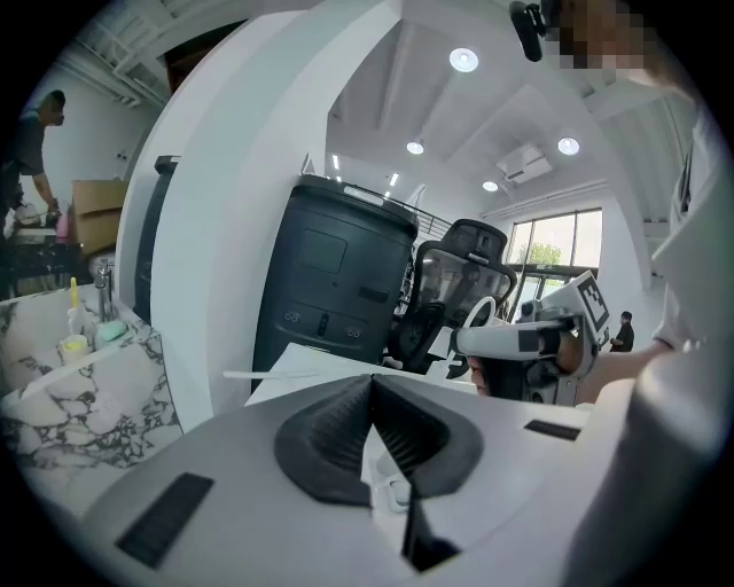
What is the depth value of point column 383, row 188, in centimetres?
~541.7 cm

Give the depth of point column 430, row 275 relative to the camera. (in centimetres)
~79.9 cm

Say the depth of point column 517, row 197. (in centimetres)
~441.4 cm

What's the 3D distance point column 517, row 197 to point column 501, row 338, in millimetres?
~7418 mm

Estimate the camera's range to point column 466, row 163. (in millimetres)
~4500 mm

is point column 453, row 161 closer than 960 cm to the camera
yes

